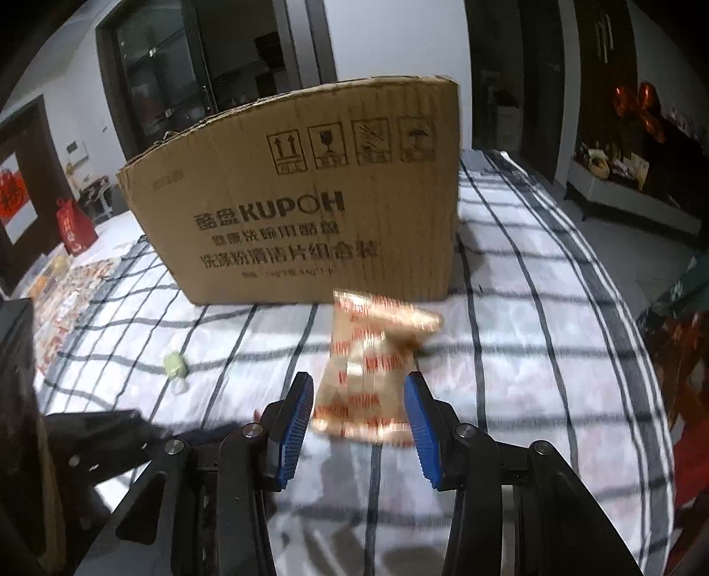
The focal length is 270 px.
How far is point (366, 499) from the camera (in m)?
0.114
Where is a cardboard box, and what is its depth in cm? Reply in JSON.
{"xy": [294, 196], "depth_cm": 13.7}
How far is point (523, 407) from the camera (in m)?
0.131
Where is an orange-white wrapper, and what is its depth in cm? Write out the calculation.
Pixel: (377, 332)
Endpoints: (365, 441), (389, 298)
Apparent size = sqrt((389 - 365)^2 + (441 - 298)^2) = 145 px
Actual size: about 8.0 cm
Depth = focal length * actual size / apparent size = 270 * 8.0 / 145 = 14.9 cm
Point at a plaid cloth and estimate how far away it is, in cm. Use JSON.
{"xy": [537, 351], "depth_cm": 15.3}
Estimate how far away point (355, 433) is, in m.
0.136
